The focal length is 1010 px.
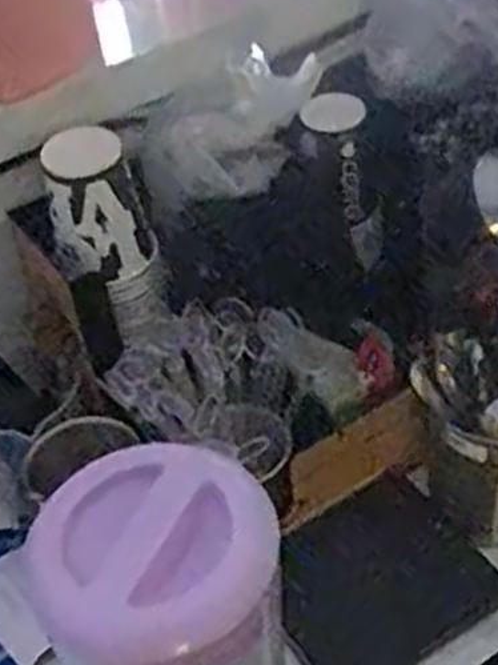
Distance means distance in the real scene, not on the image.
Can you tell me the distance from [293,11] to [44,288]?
0.893 ft

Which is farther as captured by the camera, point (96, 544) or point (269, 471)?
point (269, 471)

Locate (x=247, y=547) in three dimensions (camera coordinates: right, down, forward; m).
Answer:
(-0.001, 0.107, 0.499)

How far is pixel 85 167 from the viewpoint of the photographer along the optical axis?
0.658 meters

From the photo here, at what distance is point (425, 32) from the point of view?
73.5cm

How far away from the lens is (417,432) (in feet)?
2.476

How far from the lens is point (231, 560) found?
1.613 ft

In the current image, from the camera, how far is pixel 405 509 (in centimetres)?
76.1

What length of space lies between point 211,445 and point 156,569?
0.286 feet

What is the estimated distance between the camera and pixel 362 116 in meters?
0.760

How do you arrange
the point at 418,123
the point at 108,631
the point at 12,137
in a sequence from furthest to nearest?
1. the point at 418,123
2. the point at 12,137
3. the point at 108,631

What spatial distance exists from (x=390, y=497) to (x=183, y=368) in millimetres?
191

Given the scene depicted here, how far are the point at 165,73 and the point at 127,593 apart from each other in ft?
1.232

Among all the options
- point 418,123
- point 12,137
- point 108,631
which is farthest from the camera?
point 418,123

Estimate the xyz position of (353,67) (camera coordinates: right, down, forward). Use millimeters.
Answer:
(79, -198, 767)

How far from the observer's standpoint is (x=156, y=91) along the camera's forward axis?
0.709 metres

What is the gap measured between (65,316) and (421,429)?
28.2cm

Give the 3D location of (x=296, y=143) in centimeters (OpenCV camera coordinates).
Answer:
(3.4, -13.6, 73.6)

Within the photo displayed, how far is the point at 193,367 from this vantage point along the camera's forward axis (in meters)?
0.707

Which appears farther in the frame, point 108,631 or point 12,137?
point 12,137

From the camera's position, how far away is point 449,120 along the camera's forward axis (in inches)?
30.02

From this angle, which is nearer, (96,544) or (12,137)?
(96,544)

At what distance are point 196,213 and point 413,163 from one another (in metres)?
0.176
